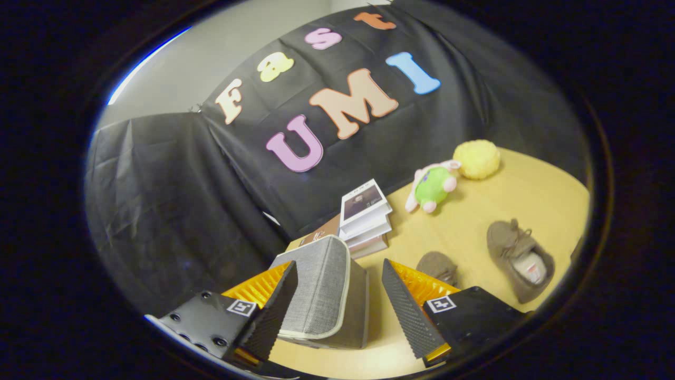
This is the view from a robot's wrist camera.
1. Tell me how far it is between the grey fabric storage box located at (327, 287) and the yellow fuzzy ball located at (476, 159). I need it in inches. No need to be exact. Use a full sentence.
Taking depth into account, the grey fabric storage box located at (327, 287) and the yellow fuzzy ball located at (476, 159) are 23 inches apart.
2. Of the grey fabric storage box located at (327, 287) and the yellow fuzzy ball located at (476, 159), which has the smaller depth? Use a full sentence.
Between the grey fabric storage box located at (327, 287) and the yellow fuzzy ball located at (476, 159), the one closer to the camera is the grey fabric storage box.
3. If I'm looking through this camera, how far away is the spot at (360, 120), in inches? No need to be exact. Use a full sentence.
The camera is separated from the spot at (360, 120) by 32 inches.
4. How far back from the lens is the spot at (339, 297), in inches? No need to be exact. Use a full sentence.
In camera coordinates, the spot at (339, 297) has a depth of 9 inches.
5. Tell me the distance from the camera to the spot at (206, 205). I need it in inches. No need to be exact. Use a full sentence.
Seen from the camera, the spot at (206, 205) lies at a depth of 29 inches.
